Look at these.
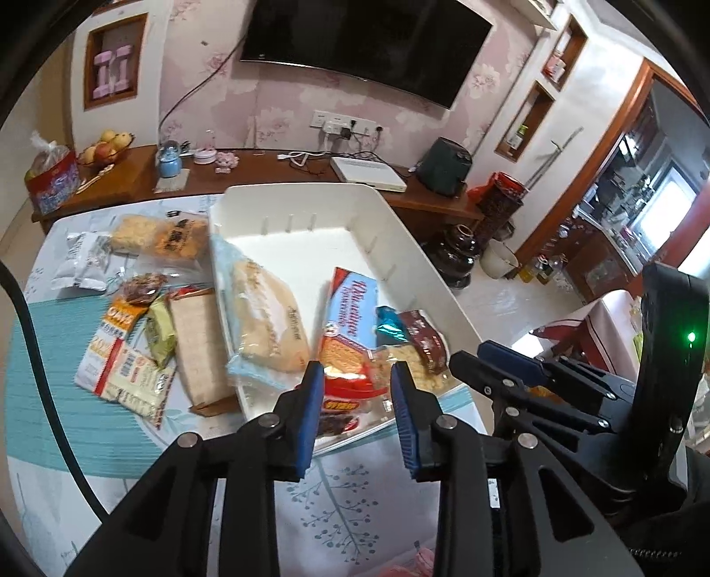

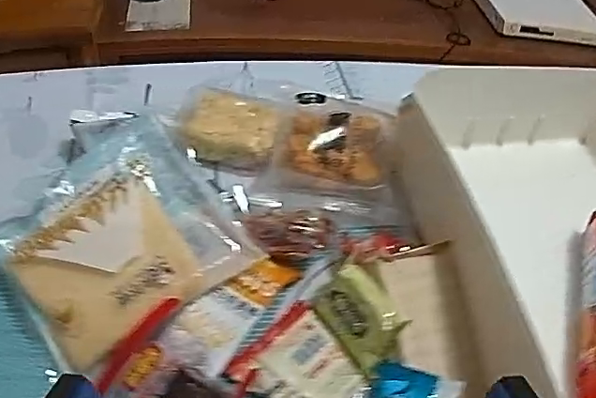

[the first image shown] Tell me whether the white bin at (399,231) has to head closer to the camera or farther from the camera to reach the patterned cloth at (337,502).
closer
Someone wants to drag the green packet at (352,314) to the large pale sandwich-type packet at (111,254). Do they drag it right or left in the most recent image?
left
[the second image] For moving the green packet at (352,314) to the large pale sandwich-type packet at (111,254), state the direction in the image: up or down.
up
